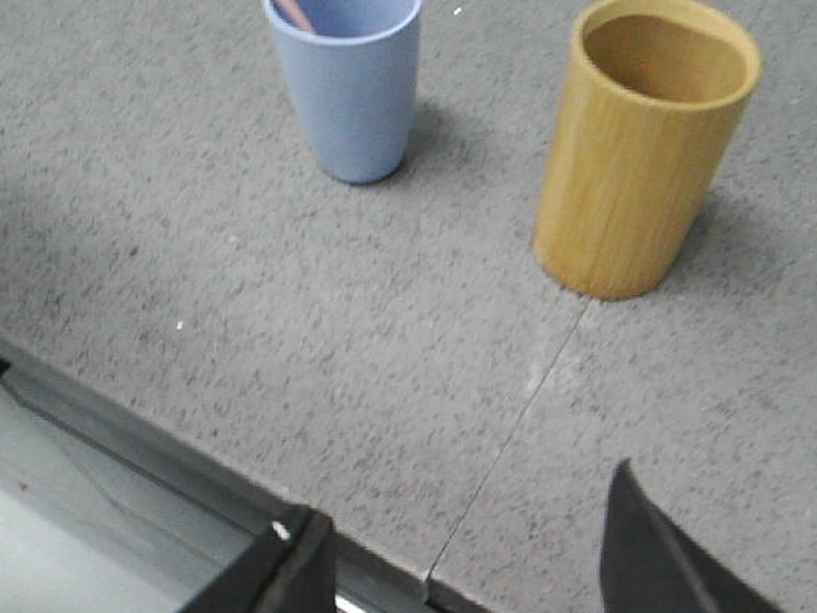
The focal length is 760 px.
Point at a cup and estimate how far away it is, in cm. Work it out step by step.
Pixel: (661, 77)
Opposite edges: (559, 110), (710, 180)
Apparent span = sqrt((710 - 559)^2 + (180 - 110)^2) = 166 px
Physical span ≈ 7.7 cm
Depth = focal length * physical span / apparent span = 760 * 7.7 / 166 = 35.3 cm
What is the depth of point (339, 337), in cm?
39.5
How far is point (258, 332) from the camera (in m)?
0.395
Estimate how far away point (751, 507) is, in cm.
35.2
